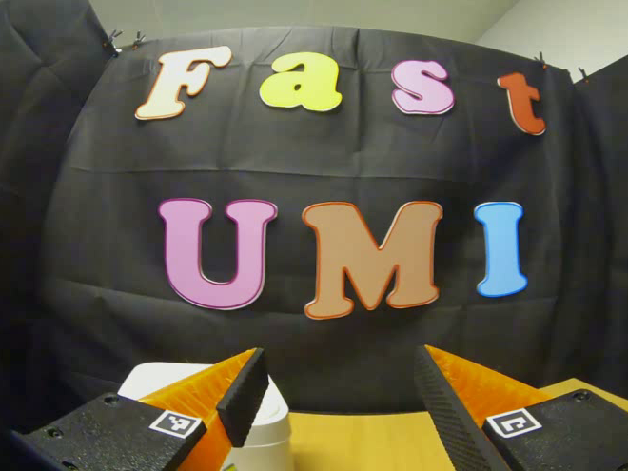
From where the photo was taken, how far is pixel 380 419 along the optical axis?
2.000 ft

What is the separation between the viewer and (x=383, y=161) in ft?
2.23

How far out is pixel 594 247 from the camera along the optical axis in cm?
54.8

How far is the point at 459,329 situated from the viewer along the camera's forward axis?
0.65m

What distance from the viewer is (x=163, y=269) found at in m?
0.69

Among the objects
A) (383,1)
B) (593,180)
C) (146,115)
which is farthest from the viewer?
(383,1)

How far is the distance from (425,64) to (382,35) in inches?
7.47

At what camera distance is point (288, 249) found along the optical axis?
2.177 ft

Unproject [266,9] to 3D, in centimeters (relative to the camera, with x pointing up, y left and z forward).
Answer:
(182.5, 40.6, 156.3)

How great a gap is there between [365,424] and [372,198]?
0.63m

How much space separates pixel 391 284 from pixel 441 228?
190 mm

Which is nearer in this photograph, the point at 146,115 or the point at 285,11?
the point at 146,115

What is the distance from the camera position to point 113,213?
689mm

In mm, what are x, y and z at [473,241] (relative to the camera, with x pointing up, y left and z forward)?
(-23, -381, 652)

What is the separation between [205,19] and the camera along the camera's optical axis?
5.320 feet

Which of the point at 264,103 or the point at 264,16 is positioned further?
the point at 264,16

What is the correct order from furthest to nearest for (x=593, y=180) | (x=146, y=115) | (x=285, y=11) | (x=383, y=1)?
1. (x=285, y=11)
2. (x=383, y=1)
3. (x=146, y=115)
4. (x=593, y=180)

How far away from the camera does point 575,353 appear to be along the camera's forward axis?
1.836ft

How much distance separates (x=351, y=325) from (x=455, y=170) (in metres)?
0.49

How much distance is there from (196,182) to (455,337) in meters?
0.77

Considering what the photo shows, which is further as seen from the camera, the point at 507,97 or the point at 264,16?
the point at 264,16

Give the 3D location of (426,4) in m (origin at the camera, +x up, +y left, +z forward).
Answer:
(1.774, -0.723, 1.347)

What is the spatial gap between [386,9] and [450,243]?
6.530 ft
